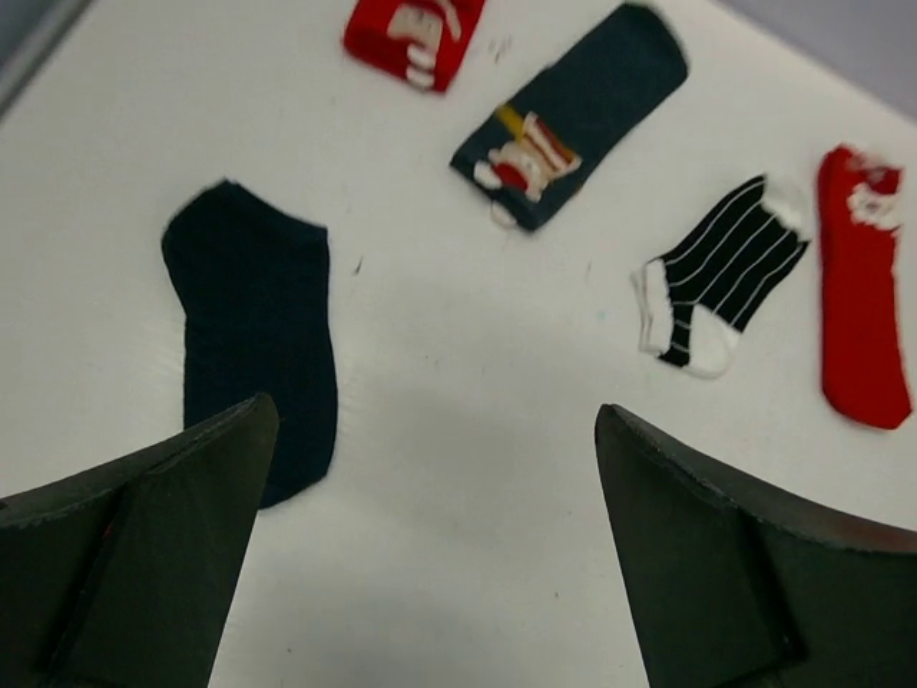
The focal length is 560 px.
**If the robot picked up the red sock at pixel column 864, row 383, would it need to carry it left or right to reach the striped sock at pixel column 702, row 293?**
left

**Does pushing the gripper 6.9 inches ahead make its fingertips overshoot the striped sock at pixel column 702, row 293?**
No.

